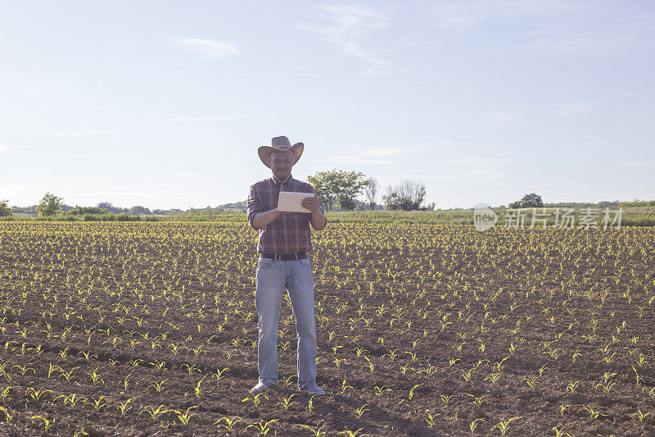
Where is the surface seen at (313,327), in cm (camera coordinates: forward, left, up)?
(426, 13, -99)

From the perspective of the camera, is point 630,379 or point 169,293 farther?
point 169,293

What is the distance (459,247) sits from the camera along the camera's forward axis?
15.6 meters

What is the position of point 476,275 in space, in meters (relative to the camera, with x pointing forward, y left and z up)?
(10.70, -3.39, -1.31)

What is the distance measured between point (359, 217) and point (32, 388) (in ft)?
104

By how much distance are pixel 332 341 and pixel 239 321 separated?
5.16 ft

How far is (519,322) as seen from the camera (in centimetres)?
690

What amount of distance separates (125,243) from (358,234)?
948 cm

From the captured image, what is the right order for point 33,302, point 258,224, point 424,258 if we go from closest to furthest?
point 258,224, point 33,302, point 424,258

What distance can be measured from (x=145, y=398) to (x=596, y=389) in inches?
173

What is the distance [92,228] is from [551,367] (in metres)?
25.2

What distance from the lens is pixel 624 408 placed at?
4.25 meters

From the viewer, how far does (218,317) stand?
7066 mm

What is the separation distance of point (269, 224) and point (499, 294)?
246 inches

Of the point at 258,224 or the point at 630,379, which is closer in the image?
the point at 258,224

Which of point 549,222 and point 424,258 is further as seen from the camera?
point 549,222

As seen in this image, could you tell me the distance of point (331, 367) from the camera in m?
5.18

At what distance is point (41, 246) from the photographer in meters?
16.2

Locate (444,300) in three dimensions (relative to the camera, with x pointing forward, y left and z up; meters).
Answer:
(8.34, -2.07, -1.45)

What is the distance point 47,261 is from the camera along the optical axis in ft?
42.7

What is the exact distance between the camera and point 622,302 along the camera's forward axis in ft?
27.5

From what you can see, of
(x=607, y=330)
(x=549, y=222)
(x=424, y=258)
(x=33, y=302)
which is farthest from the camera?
(x=549, y=222)

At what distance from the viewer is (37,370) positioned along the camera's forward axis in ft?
16.1
